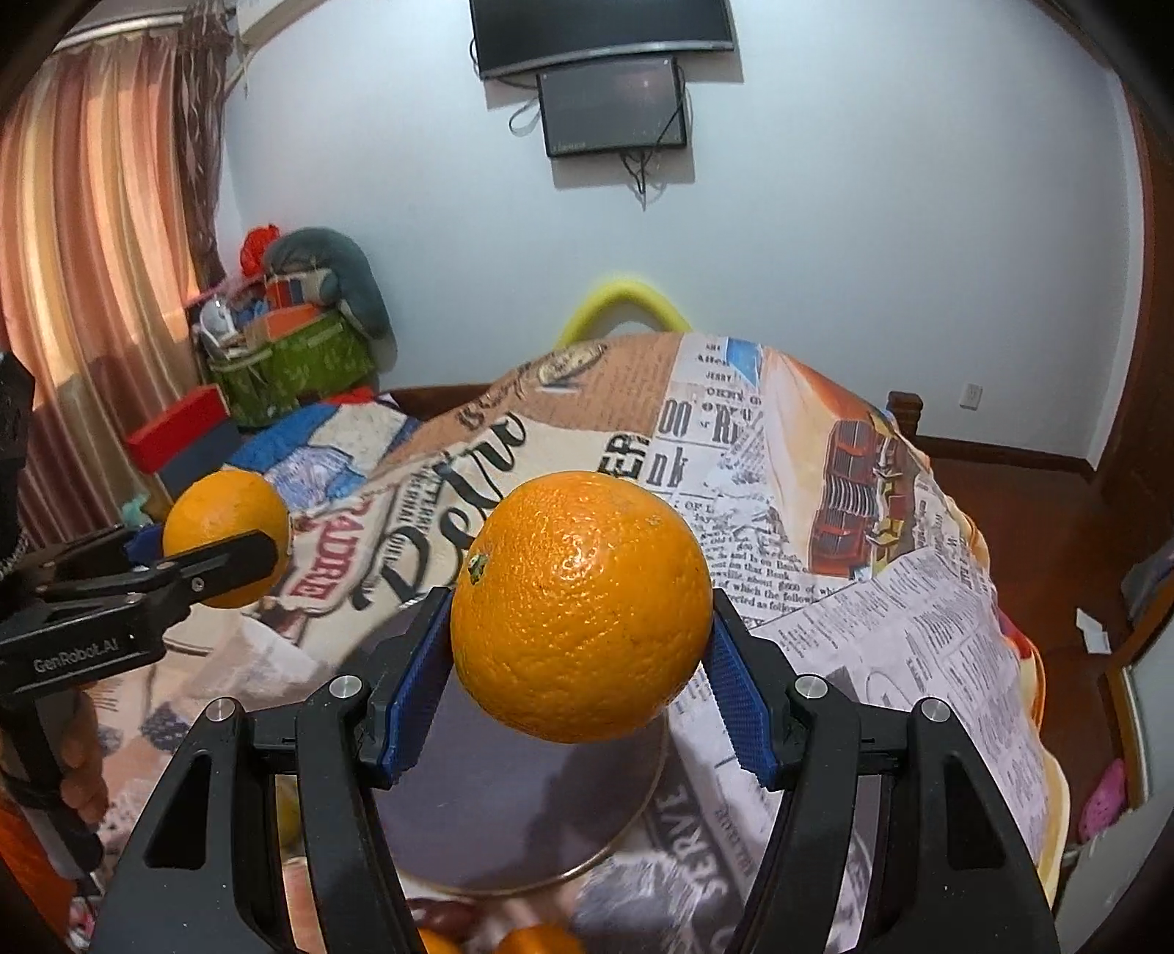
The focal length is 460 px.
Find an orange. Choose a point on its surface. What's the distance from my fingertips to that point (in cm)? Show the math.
Where the fingertips would meet: at (577, 612), depth ≈ 12.9 cm
Orange: at (585, 597), depth ≈ 7.9 cm
Ahead = object depth − fingertip depth = 7.9 − 12.9 = -5.0 cm
Right of the fingertips ≈ 0.1 cm
Down from the fingertips ≈ -1.7 cm
Total distance = √(ahead² + right² + down²) = √((-5.0)² + 0.1² + (-1.7)²) = 5.3 cm
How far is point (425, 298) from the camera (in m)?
1.466
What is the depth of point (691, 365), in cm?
53.4
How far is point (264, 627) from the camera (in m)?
0.270
